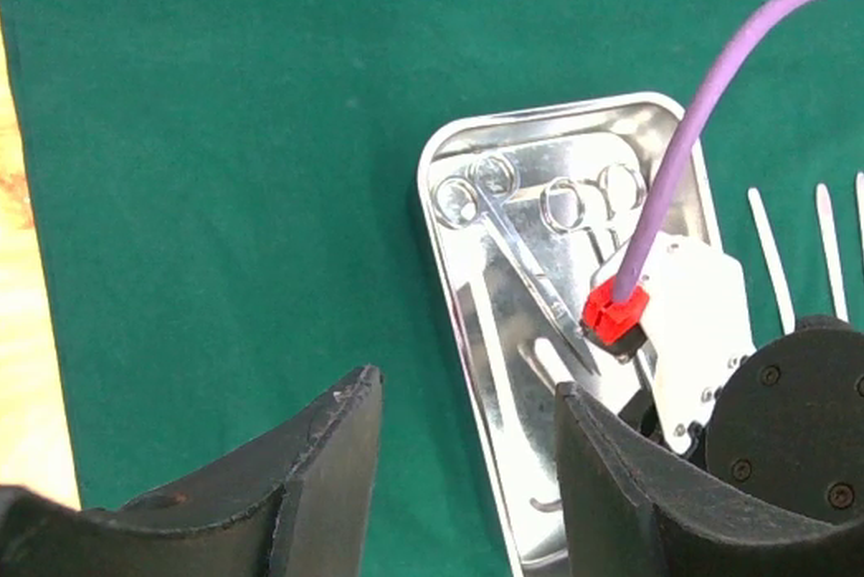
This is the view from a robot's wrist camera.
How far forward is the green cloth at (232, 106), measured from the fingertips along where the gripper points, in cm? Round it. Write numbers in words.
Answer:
eighteen centimetres
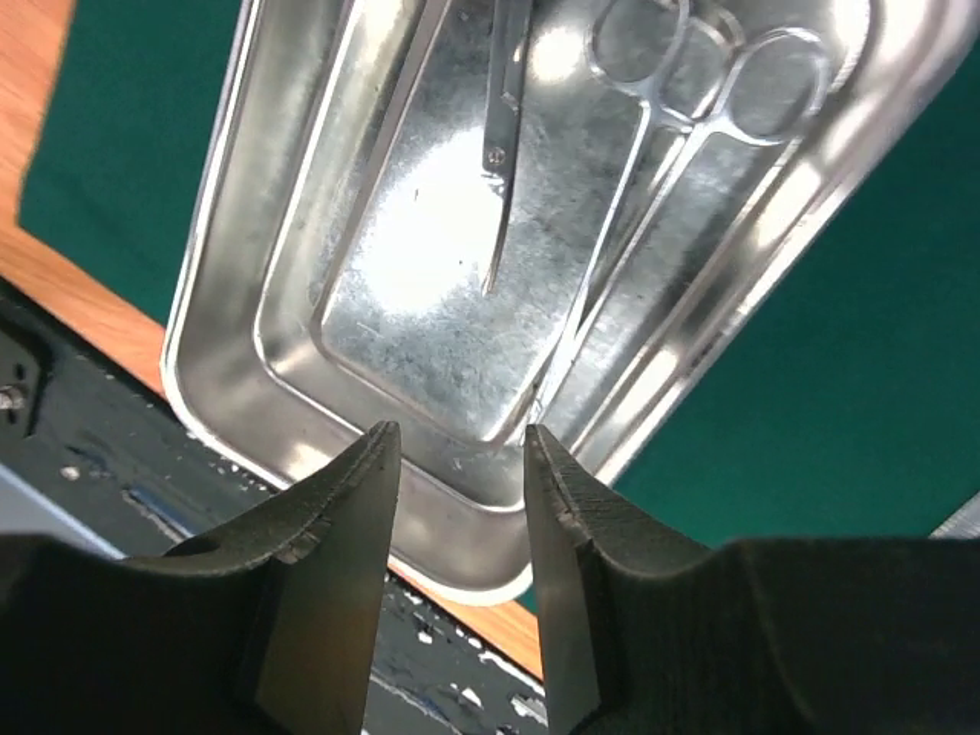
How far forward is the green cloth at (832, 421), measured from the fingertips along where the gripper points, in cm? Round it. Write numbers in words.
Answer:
three centimetres
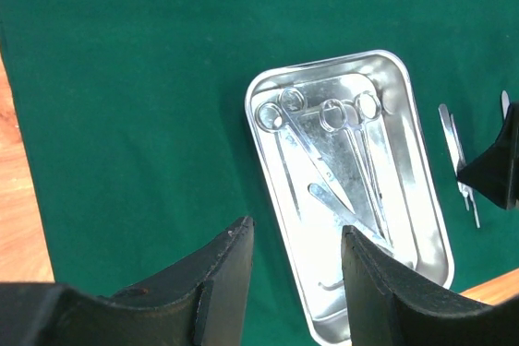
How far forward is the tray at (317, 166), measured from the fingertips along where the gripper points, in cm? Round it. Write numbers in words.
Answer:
sixteen centimetres
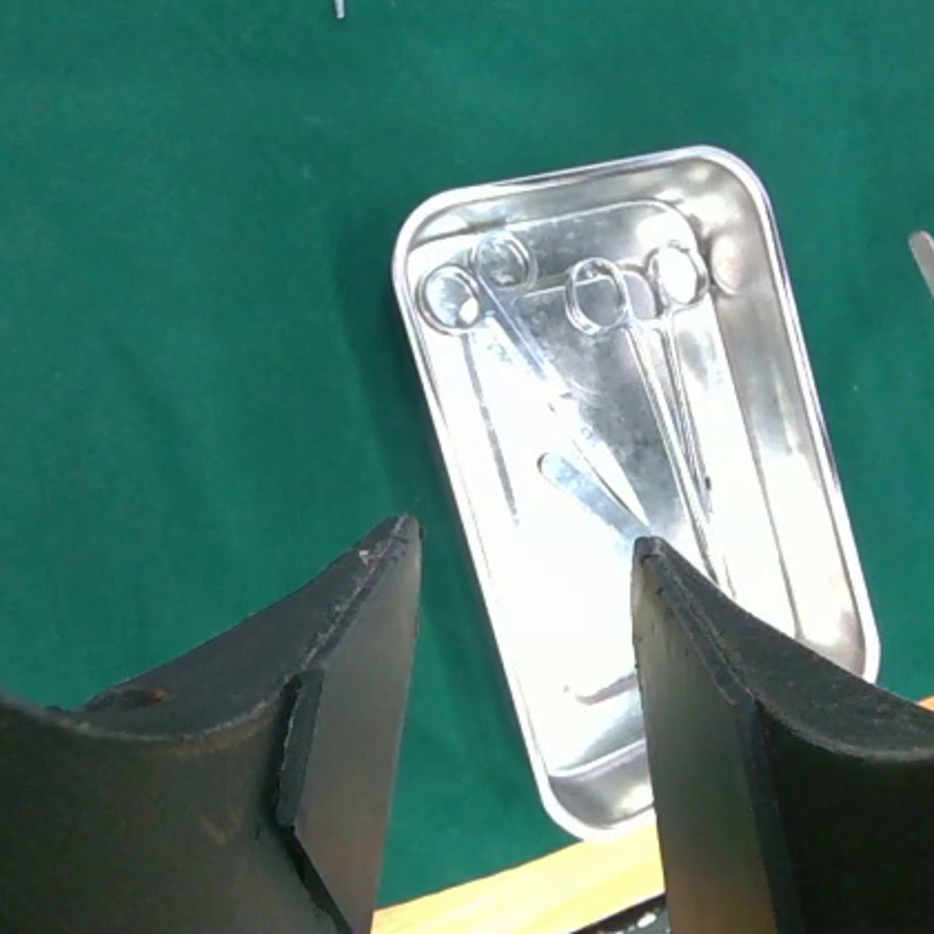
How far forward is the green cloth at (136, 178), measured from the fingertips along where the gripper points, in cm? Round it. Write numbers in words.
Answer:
eighteen centimetres
